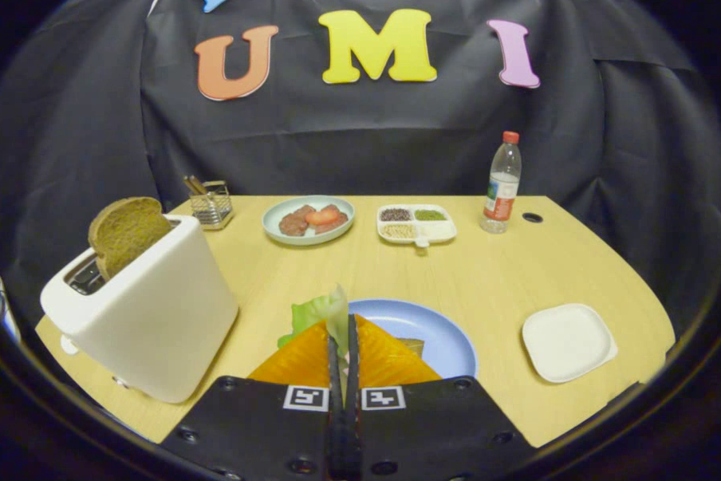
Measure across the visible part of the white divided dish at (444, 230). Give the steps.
Physical size: about 16.3 cm
Opposite edges: (376, 226), (455, 226)
Size in the image = 455 - 376 = 79 px
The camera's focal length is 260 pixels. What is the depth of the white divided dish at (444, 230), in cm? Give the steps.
Depth = focal length * physical size / size in the image = 260 * 16.3 / 79 = 53.6 cm
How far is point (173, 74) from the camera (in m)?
0.63
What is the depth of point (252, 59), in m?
0.66
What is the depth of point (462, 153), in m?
0.75
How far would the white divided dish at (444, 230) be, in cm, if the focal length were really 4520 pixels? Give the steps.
Depth = focal length * physical size / size in the image = 4520 * 16.3 / 79 = 932.6 cm
